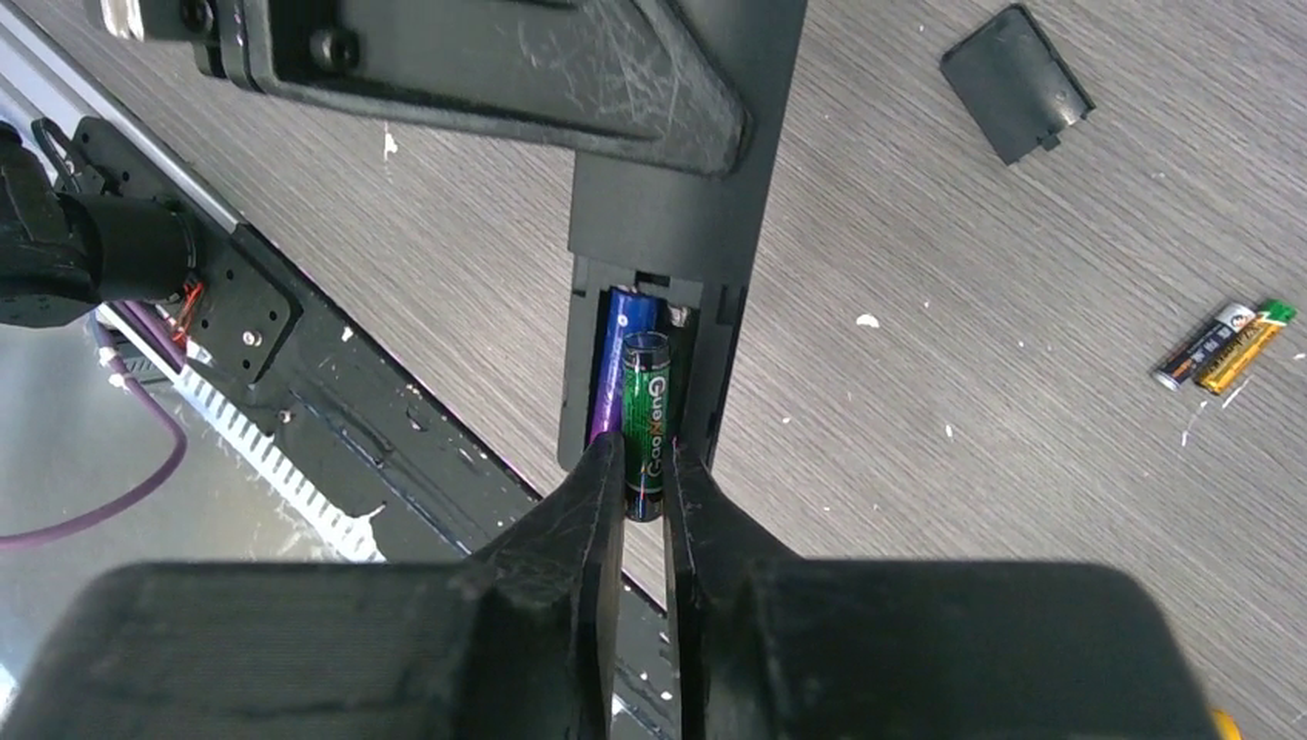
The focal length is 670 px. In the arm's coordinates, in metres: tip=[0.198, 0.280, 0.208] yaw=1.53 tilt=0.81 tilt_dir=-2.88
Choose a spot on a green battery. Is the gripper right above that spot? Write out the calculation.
Green battery: pixel (646, 347)
Where the gripper would land: (643, 447)
Error right in the picture ≈ 0.005 m
Error up in the picture ≈ 0.023 m
Picture right, in the arm's axes = (cos(yaw), sin(yaw)) = (cos(1.53), sin(1.53)) = (0.041, 0.999)
Picture up, in the arm's axes = (-sin(yaw), cos(yaw)) = (-0.999, 0.041)
Move = error right * picture right + error up * picture up = 0.005 * (0.041, 0.999) + 0.023 * (-0.999, 0.041) = (-0.023, 0.006) m
Target = tip + move = (0.198, 0.280) + (-0.023, 0.006) = (0.175, 0.286) m
Distance to move = sqrt((-0.023)^2 + 0.006^2) = 0.024 m
Lined up (within 0.02 m)? 0.024 >= 0.02, so no
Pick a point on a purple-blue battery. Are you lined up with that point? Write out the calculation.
Purple-blue battery: pixel (632, 309)
Where the gripper would land: (643, 447)
Error right in the picture ≈ 0.000 m
Error up in the picture ≈ 0.031 m
Picture right, in the arm's axes = (cos(yaw), sin(yaw)) = (cos(1.53), sin(1.53)) = (0.041, 0.999)
Picture up, in the arm's axes = (-sin(yaw), cos(yaw)) = (-0.999, 0.041)
Move = error right * picture right + error up * picture up = 0.000 * (0.041, 0.999) + 0.031 * (-0.999, 0.041) = (-0.031, 0.001) m
Target = tip + move = (0.198, 0.280) + (-0.031, 0.001) = (0.167, 0.281) m
Distance to move = sqrt((-0.031)^2 + 0.001^2) = 0.031 m
Lined up (within 0.02 m)? 0.031 >= 0.02, so no
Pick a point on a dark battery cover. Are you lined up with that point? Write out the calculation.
Dark battery cover: pixel (1005, 70)
Where the gripper would land: (643, 447)
Error right in the picture ≈ 0.101 m
Error up in the picture ≈ 0.130 m
Picture right, in the arm's axes = (cos(yaw), sin(yaw)) = (cos(1.53), sin(1.53)) = (0.041, 0.999)
Picture up, in the arm's axes = (-sin(yaw), cos(yaw)) = (-0.999, 0.041)
Move = error right * picture right + error up * picture up = 0.101 * (0.041, 0.999) + 0.130 * (-0.999, 0.041) = (-0.126, 0.106) m
Target = tip + move = (0.198, 0.280) + (-0.126, 0.106) = (0.072, 0.386) m
Distance to move = sqrt((-0.126)^2 + 0.106^2) = 0.165 m
Lined up (within 0.02 m)? 0.165 >= 0.02, so no
